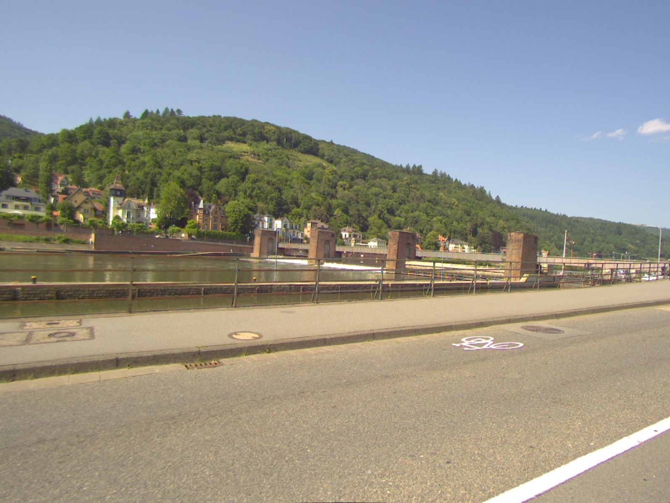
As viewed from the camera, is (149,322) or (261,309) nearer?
(149,322)

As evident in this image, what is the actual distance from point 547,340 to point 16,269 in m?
9.13

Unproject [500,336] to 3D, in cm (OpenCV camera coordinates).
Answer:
(314, 155, 772)

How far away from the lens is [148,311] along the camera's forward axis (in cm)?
771

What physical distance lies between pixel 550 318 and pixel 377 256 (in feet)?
14.8

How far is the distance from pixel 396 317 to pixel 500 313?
2899 mm

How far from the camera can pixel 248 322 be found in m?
7.28

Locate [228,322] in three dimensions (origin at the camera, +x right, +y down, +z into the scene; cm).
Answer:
(-185, 119, 721)

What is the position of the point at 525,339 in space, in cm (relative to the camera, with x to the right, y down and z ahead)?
(349, 155, 746)

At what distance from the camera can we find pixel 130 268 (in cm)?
771

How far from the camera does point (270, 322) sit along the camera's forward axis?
7412 mm

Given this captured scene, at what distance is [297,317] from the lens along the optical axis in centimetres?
788

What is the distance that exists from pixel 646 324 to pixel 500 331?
3849mm

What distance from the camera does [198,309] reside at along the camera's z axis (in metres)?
8.19

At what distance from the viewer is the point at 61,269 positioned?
7219 millimetres

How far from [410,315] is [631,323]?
5394mm

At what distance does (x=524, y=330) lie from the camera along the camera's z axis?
329 inches

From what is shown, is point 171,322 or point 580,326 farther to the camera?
point 580,326

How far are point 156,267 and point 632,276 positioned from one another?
84.2 ft

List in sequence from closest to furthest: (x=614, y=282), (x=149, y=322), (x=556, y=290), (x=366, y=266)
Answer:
(x=149, y=322) → (x=366, y=266) → (x=556, y=290) → (x=614, y=282)

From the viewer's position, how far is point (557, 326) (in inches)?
345

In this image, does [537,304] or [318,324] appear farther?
[537,304]

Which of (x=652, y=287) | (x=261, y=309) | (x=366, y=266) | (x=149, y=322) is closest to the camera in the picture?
(x=149, y=322)
